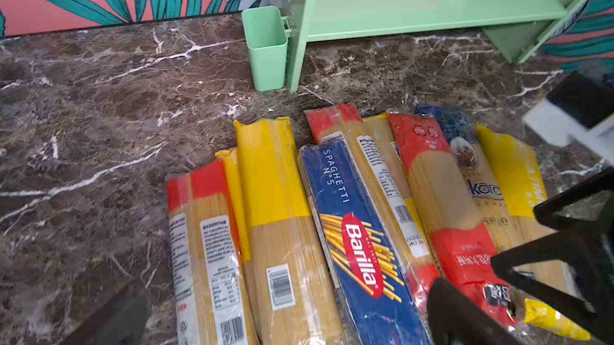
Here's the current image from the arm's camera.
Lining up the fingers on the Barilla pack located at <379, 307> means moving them 9.7cm right and 18.9cm down.
